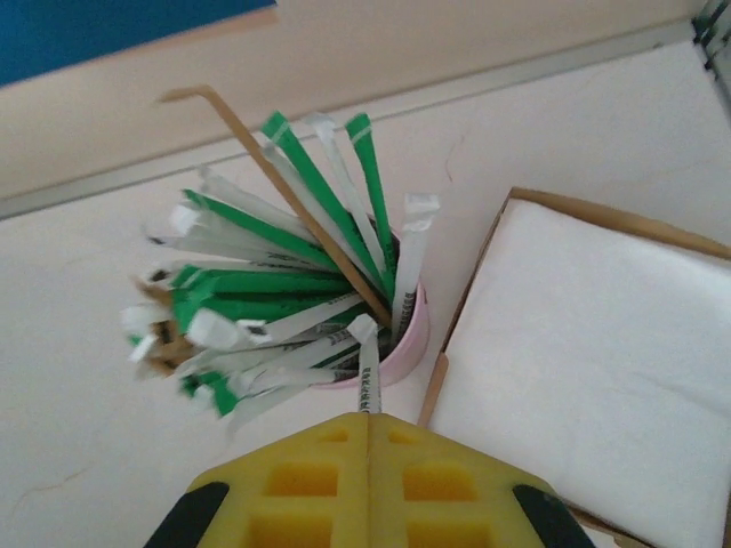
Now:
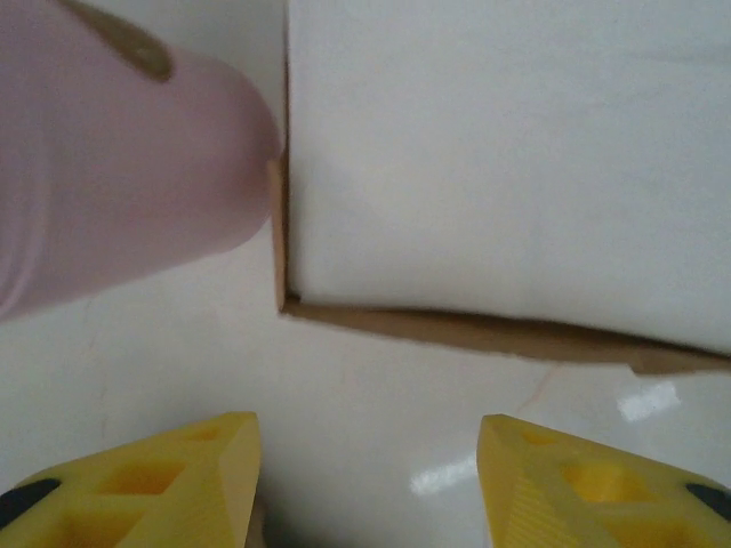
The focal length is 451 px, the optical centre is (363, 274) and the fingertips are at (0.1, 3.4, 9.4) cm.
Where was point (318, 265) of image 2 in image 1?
[444, 419]
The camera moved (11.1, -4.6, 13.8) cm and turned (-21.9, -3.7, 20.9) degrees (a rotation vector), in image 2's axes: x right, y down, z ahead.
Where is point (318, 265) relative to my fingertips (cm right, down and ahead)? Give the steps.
Match in image 1: (444, 419)
Lens distortion: small
Without the rotation = (444, 419) rotated by (21.9, 3.7, -20.9) degrees = (486, 204)
Shift in x = 486 - 318 = 168 px
Pixels from centre = 486 - 363 = 123 px
Depth = (focal length * move right - pixels from centre * move ahead) / shift = (451 * 11.1 - 123 * 13.8) / 168 = (5006.1 - 1697.4) / 168 = 3308.7 / 168 = 19.7 cm
Right of the camera = (x - centre x) * depth / focal length = (318 - 363) * 19.7 / 451 = -2.0 cm
Down from the camera = (y - centre y) * depth / focal length = (265 - 274) * 19.7 / 451 = -0.4 cm
Offset = (right, down, depth) - fingertips = (-2.0, -0.4, 19.7) - (0.1, 3.4, 9.4) = (-2.1, -3.8, 10.3) cm
Between the fingers? no
